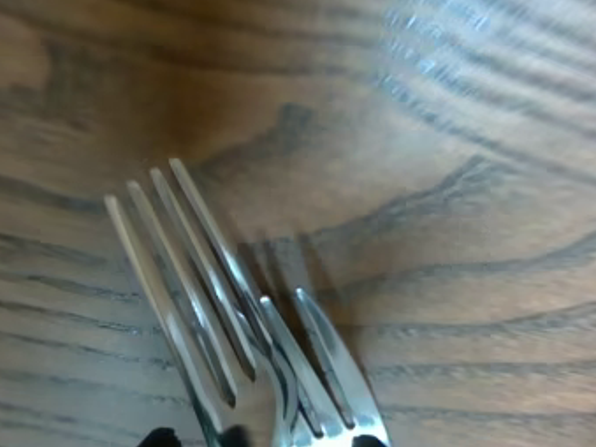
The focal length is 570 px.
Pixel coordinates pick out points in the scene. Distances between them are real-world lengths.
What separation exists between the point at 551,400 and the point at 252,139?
75 millimetres

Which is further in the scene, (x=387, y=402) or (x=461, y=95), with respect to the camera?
(x=387, y=402)

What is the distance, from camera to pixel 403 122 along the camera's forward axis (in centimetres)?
8.8

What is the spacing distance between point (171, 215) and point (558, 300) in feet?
0.222

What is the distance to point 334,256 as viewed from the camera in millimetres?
96

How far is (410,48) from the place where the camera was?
0.275 ft

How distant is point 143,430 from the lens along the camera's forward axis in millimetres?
109

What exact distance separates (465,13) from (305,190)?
0.112 ft

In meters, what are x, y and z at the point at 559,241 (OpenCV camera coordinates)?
(0.043, 0.003, 0.096)

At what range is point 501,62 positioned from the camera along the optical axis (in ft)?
0.279

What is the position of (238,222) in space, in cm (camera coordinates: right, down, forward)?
(-1.0, 0.0, 9.3)

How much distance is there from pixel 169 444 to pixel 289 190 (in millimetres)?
43

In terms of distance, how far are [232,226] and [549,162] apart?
1.99 inches

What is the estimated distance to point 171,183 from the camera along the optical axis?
90 mm

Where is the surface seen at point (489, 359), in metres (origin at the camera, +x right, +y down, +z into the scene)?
(0.035, 0.025, 0.105)

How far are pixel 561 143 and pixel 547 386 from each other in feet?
0.153

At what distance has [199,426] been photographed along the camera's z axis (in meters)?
0.108

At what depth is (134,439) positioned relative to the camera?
0.359 feet

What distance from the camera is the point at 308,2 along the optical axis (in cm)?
8.1
